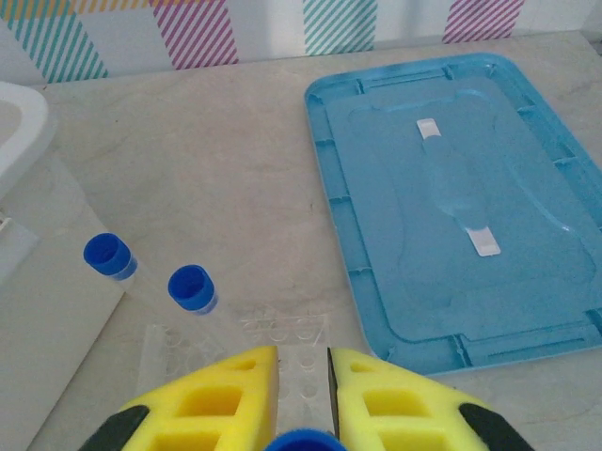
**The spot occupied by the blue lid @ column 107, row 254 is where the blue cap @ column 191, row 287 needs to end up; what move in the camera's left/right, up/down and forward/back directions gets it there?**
4 cm left; 1 cm up; 1 cm forward

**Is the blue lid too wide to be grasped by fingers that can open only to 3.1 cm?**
no

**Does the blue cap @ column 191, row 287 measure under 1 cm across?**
no

